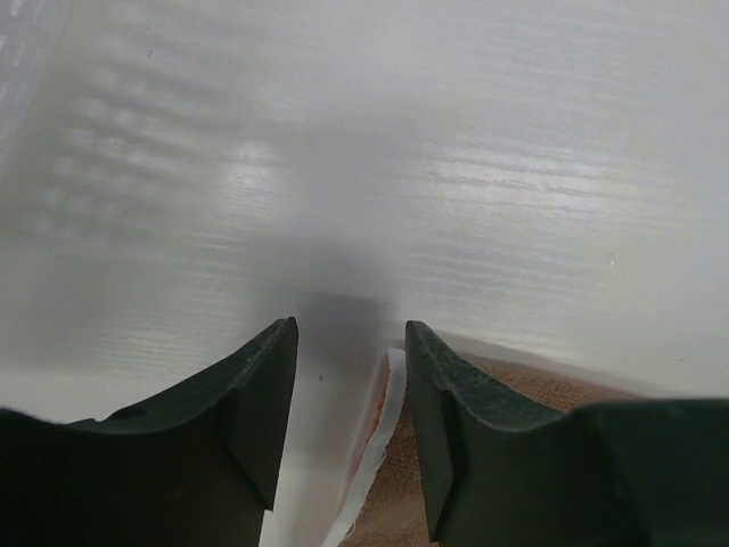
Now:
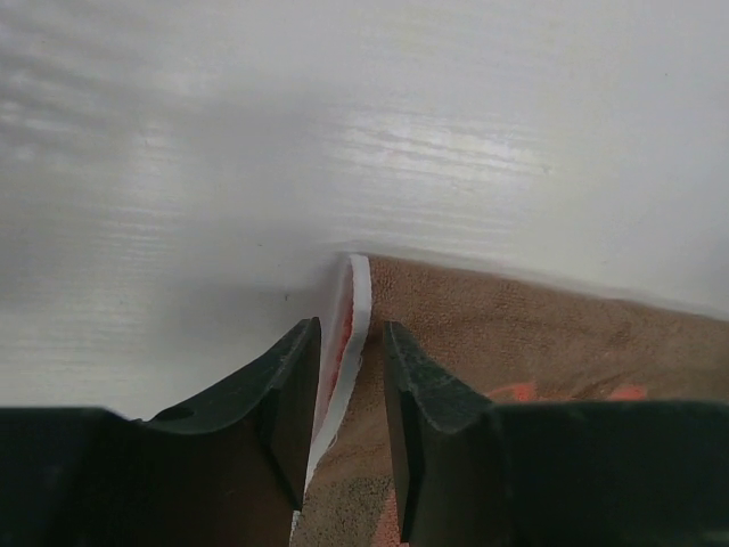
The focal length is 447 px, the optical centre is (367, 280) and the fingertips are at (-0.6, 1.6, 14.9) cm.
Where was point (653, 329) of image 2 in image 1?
out of view
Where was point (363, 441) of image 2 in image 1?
[387, 529]
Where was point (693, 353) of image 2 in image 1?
out of view
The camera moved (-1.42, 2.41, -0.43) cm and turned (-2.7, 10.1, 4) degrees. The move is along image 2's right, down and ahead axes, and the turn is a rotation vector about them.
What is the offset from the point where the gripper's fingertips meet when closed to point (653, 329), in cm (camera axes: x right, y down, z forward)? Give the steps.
In image 1: out of view, so can't triangulate
Depth ≈ 21.3 cm
Right of the camera ≈ 13.8 cm
Down from the camera ≈ 2.4 cm
Offset = (right, down, depth) - fingertips = (13.8, 2.4, 21.3) - (-0.6, 1.6, 14.9) = (14.4, 0.8, 6.4) cm
Between the fingers? no
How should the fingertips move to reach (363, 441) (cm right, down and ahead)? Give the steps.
In image 1: (387, 529)
Lens distortion: small
Without the rotation = (387, 529) rotated by (2.7, -10.1, -4) degrees = (325, 504)
Disparity in y = 504 - 441 = 63 px
Pixels from centre = 504 - 280 = 224 px
Depth = (focal length · move down - pixels from centre · move ahead) / disparity = (447 · 2.41 - 224 · (-0.43)) / 63 = (1077.27 - (-96.32)) / 63 = 1173.59 / 63 = 18.6 cm
Right of the camera = (x - centre x) · depth / focal length = (363 - 367) · 18.6 / 447 = -0.2 cm
Down from the camera = (y - centre y) · depth / focal length = (441 - 280) · 18.6 / 447 = 6.7 cm
Offset = (right, down, depth) - fingertips = (-0.2, 6.7, 18.6) - (-0.6, 1.6, 14.9) = (0.4, 5.1, 3.7) cm
Between the fingers? no
